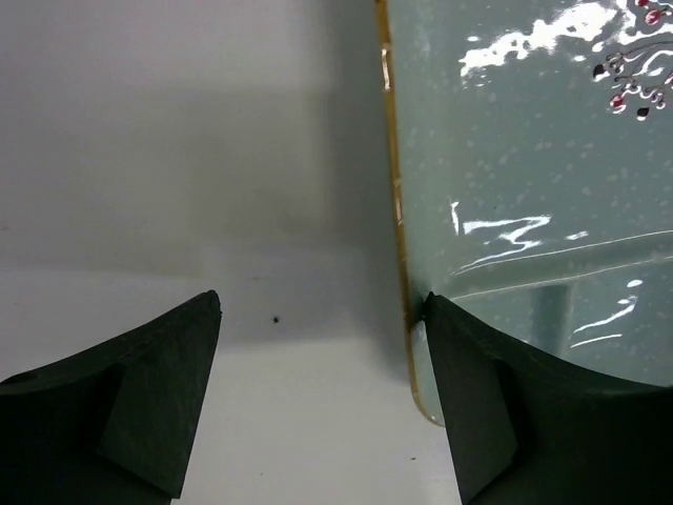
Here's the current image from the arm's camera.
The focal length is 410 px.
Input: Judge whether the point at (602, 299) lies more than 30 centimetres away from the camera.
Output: No
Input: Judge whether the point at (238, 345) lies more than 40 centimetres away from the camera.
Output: No
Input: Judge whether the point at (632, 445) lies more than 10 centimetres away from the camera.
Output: No
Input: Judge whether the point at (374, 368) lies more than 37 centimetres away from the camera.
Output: No
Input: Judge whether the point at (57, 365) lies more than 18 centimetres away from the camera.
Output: No
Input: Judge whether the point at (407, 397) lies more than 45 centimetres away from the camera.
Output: No
